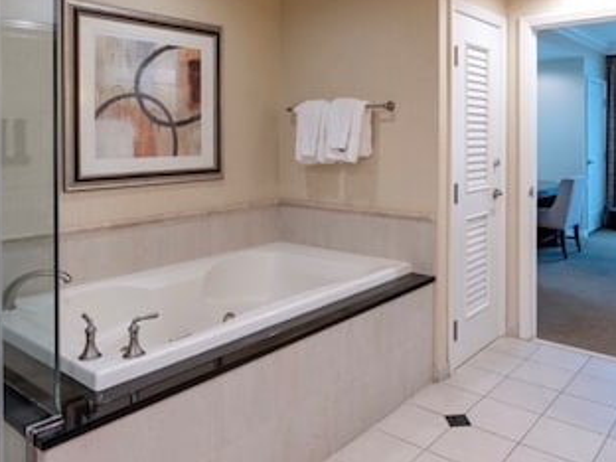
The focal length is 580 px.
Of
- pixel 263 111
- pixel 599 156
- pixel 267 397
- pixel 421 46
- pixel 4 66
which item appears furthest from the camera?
pixel 599 156

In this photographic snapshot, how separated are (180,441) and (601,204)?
7521 millimetres

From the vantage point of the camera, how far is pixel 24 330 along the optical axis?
185 centimetres

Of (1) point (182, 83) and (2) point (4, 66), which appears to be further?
(1) point (182, 83)

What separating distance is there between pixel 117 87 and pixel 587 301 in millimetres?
3787

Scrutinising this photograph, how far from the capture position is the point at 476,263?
3.39m

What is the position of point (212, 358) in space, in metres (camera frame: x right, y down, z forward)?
(-0.32, 0.44, 2.08)

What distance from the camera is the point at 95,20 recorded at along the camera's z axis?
9.12 feet

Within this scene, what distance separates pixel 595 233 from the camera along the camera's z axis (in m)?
7.49

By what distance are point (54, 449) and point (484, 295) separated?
2.56 m

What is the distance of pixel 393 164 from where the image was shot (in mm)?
3205

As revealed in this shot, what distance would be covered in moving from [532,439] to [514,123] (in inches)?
74.9

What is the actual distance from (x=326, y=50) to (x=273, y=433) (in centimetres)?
223

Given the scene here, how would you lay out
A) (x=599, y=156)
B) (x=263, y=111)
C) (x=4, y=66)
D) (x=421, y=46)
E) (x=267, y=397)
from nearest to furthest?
1. (x=4, y=66)
2. (x=267, y=397)
3. (x=421, y=46)
4. (x=263, y=111)
5. (x=599, y=156)

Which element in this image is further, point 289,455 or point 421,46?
point 421,46

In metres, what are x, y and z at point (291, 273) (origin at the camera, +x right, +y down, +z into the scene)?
(-0.09, 0.24, 3.45)

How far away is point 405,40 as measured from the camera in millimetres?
3064

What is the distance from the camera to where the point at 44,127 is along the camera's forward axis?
68.8 inches

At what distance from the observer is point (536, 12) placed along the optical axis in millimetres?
3357

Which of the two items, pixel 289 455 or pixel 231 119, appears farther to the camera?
pixel 231 119

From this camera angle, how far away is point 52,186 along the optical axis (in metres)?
1.74

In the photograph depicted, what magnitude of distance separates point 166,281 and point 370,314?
1.07 meters

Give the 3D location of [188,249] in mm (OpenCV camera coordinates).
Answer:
(-651, 97, 3303)
